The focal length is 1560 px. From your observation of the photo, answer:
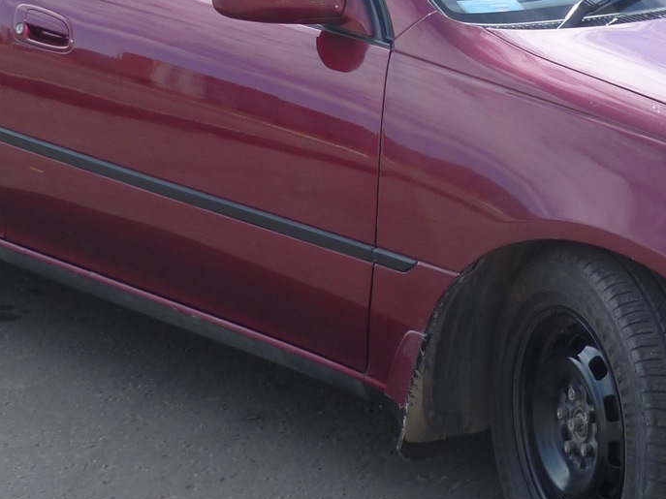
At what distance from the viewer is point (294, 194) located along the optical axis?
3.19 meters

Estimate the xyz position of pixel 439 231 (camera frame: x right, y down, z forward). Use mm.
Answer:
(201, -34, 2949)

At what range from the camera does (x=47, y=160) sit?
3.69 meters

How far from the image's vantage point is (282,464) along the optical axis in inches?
140

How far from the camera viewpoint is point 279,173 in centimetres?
320

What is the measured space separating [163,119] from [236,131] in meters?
0.21

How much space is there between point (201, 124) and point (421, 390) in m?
0.74

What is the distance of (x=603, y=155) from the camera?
107 inches

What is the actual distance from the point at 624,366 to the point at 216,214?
1032 mm

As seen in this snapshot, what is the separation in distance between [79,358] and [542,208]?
5.71ft

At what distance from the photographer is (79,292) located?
14.2ft

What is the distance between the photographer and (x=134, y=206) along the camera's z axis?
354 centimetres

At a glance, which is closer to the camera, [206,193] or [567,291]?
[567,291]

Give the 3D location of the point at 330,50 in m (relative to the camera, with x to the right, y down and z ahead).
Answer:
(-0.01, -0.40, 3.11)

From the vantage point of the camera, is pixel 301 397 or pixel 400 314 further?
pixel 301 397

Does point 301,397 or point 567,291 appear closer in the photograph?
point 567,291

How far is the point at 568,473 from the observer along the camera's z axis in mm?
2986

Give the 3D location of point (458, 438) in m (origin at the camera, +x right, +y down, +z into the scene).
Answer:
(0.29, 0.44, 3.69)

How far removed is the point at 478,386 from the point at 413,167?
1.59ft

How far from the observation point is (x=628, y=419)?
2726 mm

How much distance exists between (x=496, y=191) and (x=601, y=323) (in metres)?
0.31
